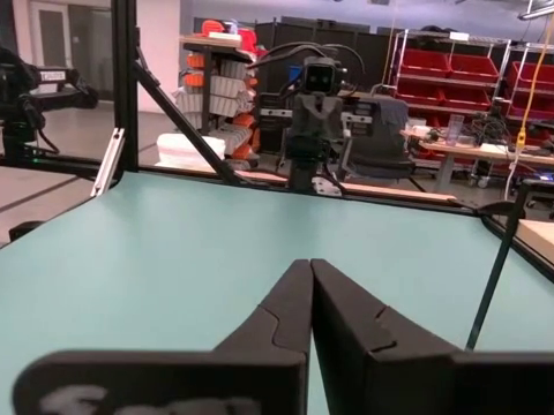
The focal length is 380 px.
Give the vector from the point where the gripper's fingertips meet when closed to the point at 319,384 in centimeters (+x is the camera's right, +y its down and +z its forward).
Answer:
(2.6, 12.7, 19.7)

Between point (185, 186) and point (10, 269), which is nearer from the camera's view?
point (10, 269)

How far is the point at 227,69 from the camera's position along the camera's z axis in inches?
110.05

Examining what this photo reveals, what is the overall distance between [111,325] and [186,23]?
499.2 centimetres

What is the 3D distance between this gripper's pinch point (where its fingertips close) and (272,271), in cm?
36.5

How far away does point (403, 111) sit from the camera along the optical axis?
322.3 centimetres

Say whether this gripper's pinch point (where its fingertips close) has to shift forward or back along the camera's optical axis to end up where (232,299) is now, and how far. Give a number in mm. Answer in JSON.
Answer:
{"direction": "forward", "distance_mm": 294}

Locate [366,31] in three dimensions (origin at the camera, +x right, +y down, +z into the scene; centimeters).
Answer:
(98.1, -193.6, 410.1)

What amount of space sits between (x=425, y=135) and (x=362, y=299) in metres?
2.801

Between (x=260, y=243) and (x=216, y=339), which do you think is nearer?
(x=216, y=339)

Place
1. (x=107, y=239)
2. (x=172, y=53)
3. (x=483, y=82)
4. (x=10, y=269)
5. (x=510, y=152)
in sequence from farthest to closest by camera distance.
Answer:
1. (x=172, y=53)
2. (x=483, y=82)
3. (x=510, y=152)
4. (x=107, y=239)
5. (x=10, y=269)

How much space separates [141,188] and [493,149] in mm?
2366

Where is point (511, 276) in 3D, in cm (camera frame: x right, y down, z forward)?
(33.3, 9.7, 52.9)

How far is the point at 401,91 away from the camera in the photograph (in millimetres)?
4110

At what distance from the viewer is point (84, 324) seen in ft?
1.117

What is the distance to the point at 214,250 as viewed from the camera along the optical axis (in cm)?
50.4

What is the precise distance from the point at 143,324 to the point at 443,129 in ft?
9.635

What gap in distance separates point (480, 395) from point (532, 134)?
4307 millimetres

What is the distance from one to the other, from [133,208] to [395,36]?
4262mm

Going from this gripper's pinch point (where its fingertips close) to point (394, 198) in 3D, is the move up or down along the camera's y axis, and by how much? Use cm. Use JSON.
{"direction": "up", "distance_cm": 3.8}

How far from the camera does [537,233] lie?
10.64 inches

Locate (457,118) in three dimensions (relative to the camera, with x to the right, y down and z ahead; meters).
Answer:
(1.228, -0.609, 2.543)

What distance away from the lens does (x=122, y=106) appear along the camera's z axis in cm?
72.1

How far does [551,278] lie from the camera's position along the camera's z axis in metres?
0.535

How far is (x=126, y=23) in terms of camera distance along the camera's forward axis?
0.670 meters

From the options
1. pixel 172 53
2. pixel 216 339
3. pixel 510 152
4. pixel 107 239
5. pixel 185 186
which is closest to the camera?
pixel 216 339

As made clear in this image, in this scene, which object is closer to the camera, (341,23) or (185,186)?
(185,186)
